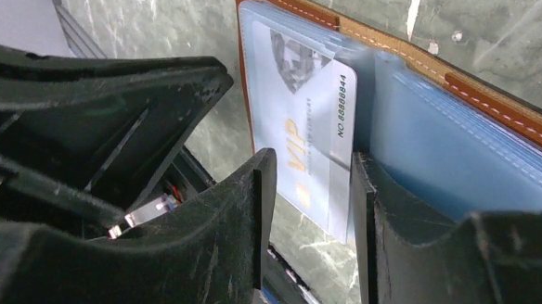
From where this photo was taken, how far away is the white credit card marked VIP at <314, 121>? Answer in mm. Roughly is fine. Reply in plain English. That's 149 millimetres.
